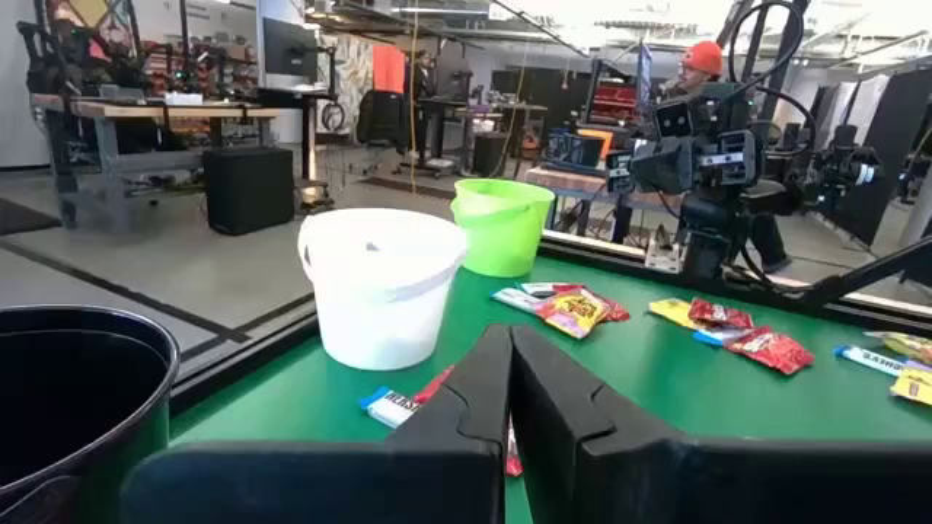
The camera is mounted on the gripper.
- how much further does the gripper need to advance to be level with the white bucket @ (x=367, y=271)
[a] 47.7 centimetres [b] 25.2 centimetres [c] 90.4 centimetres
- b
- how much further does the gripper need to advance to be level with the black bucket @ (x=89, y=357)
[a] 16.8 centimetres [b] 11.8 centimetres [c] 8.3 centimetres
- b
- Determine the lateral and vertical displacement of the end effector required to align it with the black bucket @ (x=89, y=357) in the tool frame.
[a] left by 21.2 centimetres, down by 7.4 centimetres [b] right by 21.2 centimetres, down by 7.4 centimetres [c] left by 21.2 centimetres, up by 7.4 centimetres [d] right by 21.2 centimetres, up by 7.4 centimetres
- a
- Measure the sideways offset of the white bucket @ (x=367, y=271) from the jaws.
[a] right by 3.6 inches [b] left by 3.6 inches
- b
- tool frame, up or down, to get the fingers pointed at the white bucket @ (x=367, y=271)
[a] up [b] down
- b
